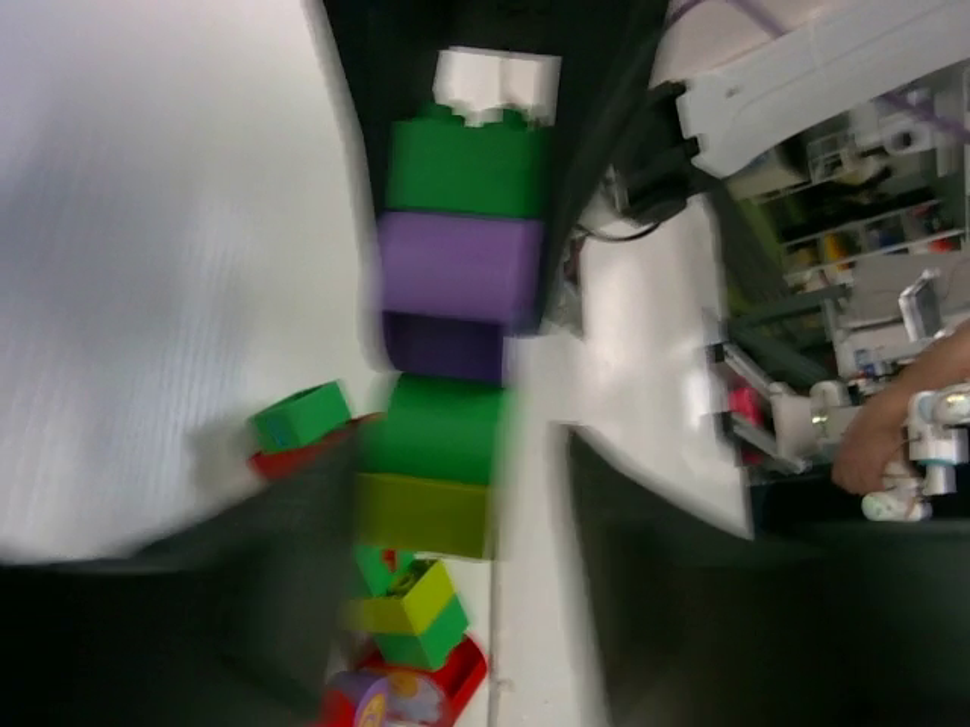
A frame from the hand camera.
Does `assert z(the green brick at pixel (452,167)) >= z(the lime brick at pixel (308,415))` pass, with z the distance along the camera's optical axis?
No.
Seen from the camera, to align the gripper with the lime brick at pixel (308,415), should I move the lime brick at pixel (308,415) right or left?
Right.
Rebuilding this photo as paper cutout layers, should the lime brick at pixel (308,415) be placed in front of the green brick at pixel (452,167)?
No.
